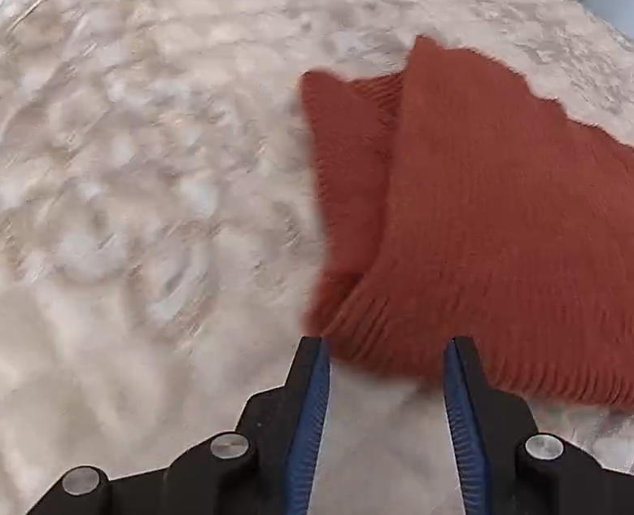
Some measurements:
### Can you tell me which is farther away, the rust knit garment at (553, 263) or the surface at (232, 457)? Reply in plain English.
As for the rust knit garment at (553, 263) and the surface at (232, 457), the farther away is the rust knit garment at (553, 263).

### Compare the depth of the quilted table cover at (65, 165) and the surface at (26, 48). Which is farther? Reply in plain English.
Between the quilted table cover at (65, 165) and the surface at (26, 48), the greater distance from the camera belongs to the surface at (26, 48).

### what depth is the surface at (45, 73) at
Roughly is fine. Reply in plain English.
In camera coordinates, the surface at (45, 73) has a depth of 169 mm.

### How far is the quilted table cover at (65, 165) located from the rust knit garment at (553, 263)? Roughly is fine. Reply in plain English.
The distance separating the quilted table cover at (65, 165) and the rust knit garment at (553, 263) is roughly 173 mm.

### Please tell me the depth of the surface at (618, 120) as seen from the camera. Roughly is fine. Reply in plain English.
The distance from the camera to the surface at (618, 120) comes out to 313 mm.

